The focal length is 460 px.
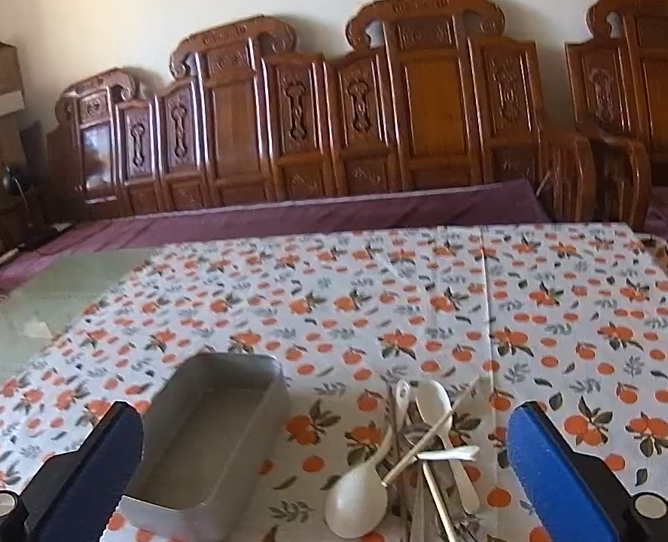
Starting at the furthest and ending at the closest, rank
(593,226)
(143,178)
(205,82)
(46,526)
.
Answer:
(143,178), (205,82), (593,226), (46,526)

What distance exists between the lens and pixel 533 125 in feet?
4.287

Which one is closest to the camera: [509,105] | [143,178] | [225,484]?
[225,484]

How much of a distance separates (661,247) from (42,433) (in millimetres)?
1105

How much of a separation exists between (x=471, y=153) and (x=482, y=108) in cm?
15.0

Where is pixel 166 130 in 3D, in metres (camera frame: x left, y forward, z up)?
(0.653, 1.682, 0.554)

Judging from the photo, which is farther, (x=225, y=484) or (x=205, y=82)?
(x=205, y=82)

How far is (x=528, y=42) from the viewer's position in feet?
4.073

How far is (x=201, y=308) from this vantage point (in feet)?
2.365

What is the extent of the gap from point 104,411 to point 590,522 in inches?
22.28

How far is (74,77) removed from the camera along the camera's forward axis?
1761 millimetres

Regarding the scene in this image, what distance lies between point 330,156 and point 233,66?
500mm

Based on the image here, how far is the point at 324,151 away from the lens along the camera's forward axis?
59.92 inches

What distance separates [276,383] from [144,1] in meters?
1.781

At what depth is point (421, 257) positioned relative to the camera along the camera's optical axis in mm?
761

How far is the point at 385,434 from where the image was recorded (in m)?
0.414

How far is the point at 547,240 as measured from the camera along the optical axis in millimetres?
744

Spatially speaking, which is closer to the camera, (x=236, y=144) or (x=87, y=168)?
(x=236, y=144)

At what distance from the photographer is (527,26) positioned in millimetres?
1266

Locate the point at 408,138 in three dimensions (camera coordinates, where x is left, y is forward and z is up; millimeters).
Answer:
(-239, 1434, 426)

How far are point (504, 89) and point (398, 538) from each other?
134.9cm

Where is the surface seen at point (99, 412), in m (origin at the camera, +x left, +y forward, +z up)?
(0.292, 0.507, -0.176)
